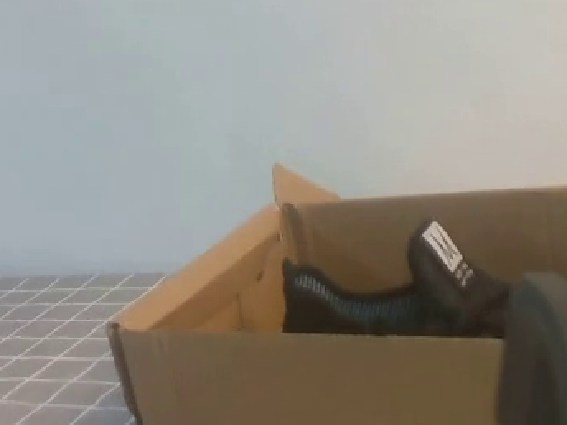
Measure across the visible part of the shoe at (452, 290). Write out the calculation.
True size ≈ 3.8 cm
Opposite edges: (433, 313), (475, 265)
Size in pixels = √((475 − 433)² + (313 − 265)²) = 64 px
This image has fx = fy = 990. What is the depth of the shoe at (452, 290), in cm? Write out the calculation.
Distance = focal length × true size / size in pixels = 990 × 3.8 / 64 = 58.8 cm
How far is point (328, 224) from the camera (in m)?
0.691
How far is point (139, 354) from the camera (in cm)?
54.0
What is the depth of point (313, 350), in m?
0.477
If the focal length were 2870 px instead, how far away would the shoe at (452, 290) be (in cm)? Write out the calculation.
Distance = focal length × true size / size in pixels = 2870 × 3.8 / 64 = 170.4 cm
